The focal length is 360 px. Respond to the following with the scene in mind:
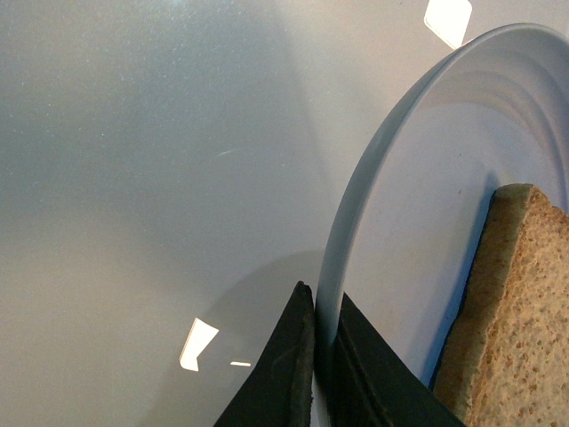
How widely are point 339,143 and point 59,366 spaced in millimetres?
210

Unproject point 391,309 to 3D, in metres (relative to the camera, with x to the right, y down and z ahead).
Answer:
(0.037, 0.031, 0.122)

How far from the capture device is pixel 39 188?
172 millimetres

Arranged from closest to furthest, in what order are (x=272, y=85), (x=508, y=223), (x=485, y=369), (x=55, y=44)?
(x=485, y=369)
(x=508, y=223)
(x=55, y=44)
(x=272, y=85)

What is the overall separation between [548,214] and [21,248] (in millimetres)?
243

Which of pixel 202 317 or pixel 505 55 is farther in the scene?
pixel 202 317

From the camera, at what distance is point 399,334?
0.125m

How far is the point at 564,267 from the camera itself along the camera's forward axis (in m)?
0.151

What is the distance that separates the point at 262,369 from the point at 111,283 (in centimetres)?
14.6

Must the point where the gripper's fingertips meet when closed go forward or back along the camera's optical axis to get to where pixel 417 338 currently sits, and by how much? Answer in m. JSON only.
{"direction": "forward", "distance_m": 0.028}

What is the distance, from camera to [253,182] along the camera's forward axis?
219 millimetres

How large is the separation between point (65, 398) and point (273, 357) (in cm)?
16.1

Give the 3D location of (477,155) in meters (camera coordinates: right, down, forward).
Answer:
(0.081, -0.026, 0.147)

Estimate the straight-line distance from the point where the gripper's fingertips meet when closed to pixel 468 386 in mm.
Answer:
65

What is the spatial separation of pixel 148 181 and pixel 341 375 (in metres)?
0.157

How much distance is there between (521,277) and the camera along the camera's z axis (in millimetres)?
135

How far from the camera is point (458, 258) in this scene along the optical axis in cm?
14.3

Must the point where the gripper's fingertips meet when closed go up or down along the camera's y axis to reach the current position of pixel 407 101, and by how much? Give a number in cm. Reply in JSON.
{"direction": "up", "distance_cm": 5.2}

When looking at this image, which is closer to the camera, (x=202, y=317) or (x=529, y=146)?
(x=529, y=146)

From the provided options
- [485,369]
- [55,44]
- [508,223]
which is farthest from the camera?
[55,44]

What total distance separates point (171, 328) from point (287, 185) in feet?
0.362

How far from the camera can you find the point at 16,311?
0.548 ft

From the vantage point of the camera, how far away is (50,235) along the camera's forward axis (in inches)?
6.84

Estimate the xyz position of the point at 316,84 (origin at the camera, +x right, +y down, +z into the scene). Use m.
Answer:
(0.023, -0.093, 0.246)

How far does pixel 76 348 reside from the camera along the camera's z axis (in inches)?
7.02

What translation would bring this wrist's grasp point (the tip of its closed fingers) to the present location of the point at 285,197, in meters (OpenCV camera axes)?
(-0.008, -0.035, 0.127)

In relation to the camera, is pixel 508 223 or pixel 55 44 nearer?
pixel 508 223
